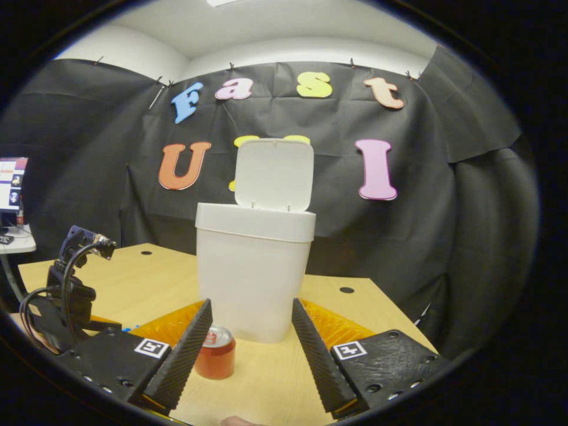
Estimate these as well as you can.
What's the camera's distance to the surface at (372, 273) in centimeters? Tell me briefly.
70.6 centimetres, roughly.
How far back from the lens is the surface at (256, 131) in centimeters? Tell me briefly.
About 81.8 centimetres from the camera.
distance camera the surface at (118, 301)
Use centimeters. Answer in a sentence.
The depth is 28.7 centimetres.
Okay, the surface at (315, 299) versus the surface at (343, 106): which one's closer to the camera? Tell me briefly.
the surface at (315, 299)
